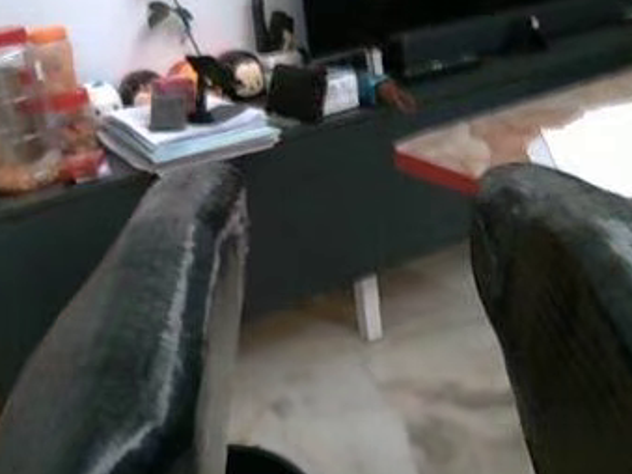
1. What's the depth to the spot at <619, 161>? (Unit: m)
0.488 m
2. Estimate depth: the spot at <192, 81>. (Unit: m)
1.235 m
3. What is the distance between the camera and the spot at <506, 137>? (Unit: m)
0.637 m
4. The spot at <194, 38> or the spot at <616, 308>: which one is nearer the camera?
the spot at <616, 308>
